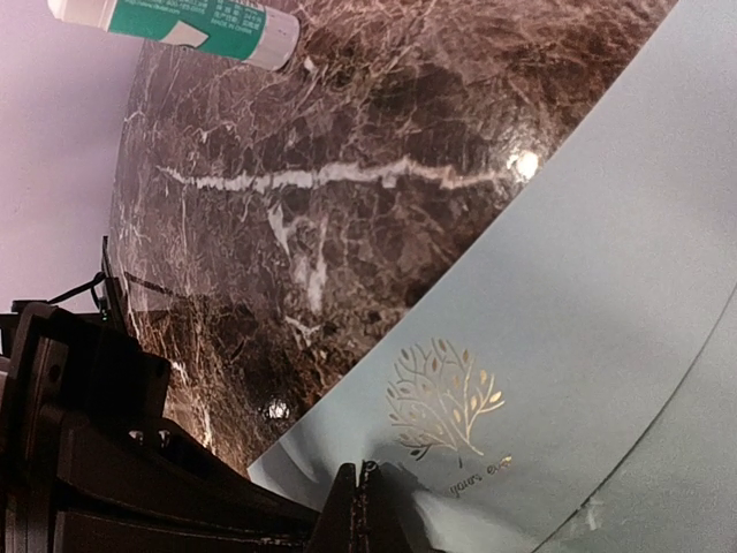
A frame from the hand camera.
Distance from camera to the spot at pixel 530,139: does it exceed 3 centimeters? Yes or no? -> Yes
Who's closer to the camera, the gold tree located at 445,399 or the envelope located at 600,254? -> The envelope
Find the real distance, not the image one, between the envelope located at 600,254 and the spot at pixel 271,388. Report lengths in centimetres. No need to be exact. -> 11 centimeters
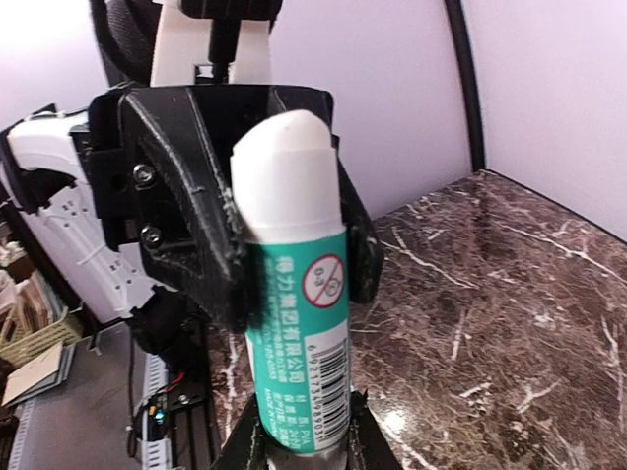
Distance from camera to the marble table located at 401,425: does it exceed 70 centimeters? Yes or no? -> No
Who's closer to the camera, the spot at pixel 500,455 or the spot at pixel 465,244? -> The spot at pixel 500,455
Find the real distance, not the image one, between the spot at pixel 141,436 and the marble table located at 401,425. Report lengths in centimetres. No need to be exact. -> 38 centimeters
